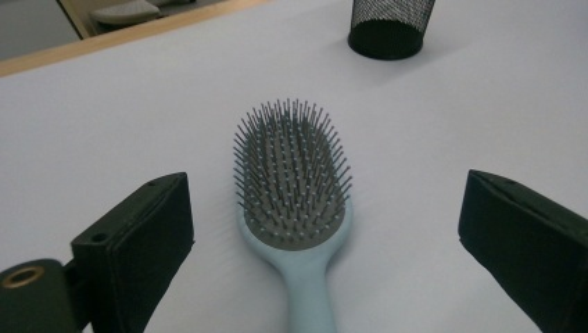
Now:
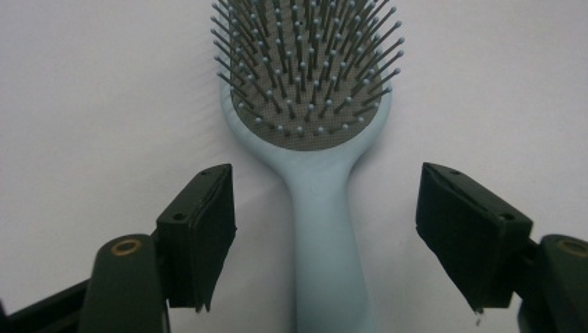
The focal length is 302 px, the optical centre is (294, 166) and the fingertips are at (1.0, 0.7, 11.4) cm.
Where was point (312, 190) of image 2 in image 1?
[300, 279]
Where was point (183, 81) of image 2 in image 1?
[212, 207]
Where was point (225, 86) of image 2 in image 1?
[240, 209]
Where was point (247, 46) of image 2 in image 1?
[255, 184]
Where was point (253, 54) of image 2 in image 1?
[259, 188]
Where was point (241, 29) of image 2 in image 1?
[252, 175]
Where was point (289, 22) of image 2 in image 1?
[281, 169]
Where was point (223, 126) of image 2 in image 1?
[238, 237]
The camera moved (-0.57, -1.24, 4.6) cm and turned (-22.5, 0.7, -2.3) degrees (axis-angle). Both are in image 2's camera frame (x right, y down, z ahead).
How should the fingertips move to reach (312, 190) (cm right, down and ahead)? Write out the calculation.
In image 1: (300, 279)
Lens distortion: small
With the camera's turn undone = (300, 279) rotated by (22.5, -0.7, 2.3) degrees = (294, 156)
Disparity in y = 156 − 190 = -34 px
Pixels from centre = 156 − 166 = -10 px
Depth = (focal length × move down − pixels from centre × move ahead) / disparity = (302 × (-1.24) − (-10) × 4.6) / (-34) = (-374.48 − (-46)) / (-34) = -328.48 / (-34) = 9.7 cm
Right of the camera = (x − centre x) × depth / focal length = (312 − 294) × 9.7 / 302 = 0.6 cm
Down from the camera = (y − centre y) × depth / focal length = (190 − 166) × 9.7 / 302 = 0.8 cm
From the fingertips = (right, down, depth) − fingertips = (0.6, 0.8, 9.7) − (1.0, 0.7, 11.4) = (-0.4, 0.1, -1.7) cm
Between the fingers? yes
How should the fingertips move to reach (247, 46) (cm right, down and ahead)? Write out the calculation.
In image 1: (255, 184)
Lens distortion: small, but the shift is too small to rely on once the turn is undone
Depth by eye ≈ 10.4 cm
Right of the camera = (x − centre x) × depth / focal length = (247 − 294) × 10.4 / 302 = -1.6 cm
Down from the camera = (y − centre y) × depth / focal length = (46 − 166) × 10.4 / 302 = -4.1 cm
From the fingertips = (right, down, depth) − fingertips = (-1.6, -4.1, 10.4) − (1.0, 0.7, 11.4) = (-2.6, -4.8, -1.0) cm
Between the fingers? no
